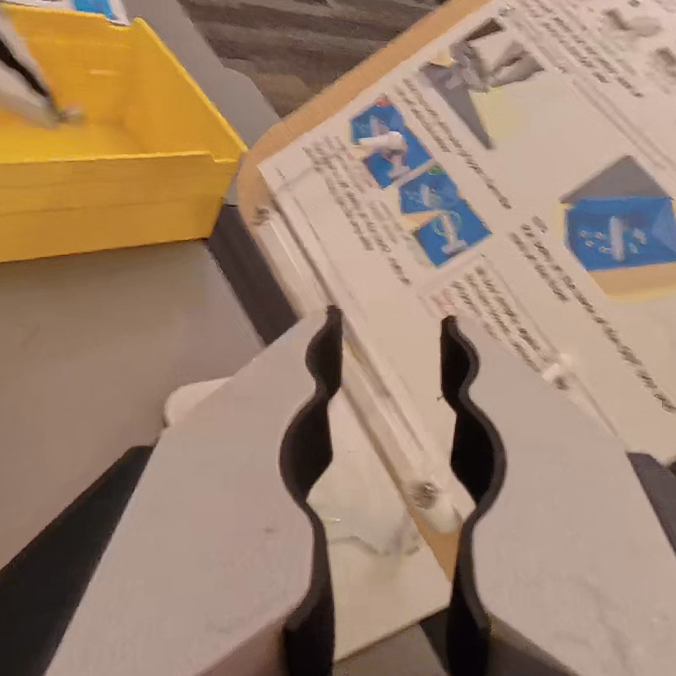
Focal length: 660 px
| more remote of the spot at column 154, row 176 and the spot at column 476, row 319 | the spot at column 154, row 176 |
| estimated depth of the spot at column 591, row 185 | 0.338 meters |
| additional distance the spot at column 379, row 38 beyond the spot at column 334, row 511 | 2.634 meters |
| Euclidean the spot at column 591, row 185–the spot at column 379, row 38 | 3.038 meters |
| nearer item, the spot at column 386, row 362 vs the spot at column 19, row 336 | the spot at column 386, row 362 |
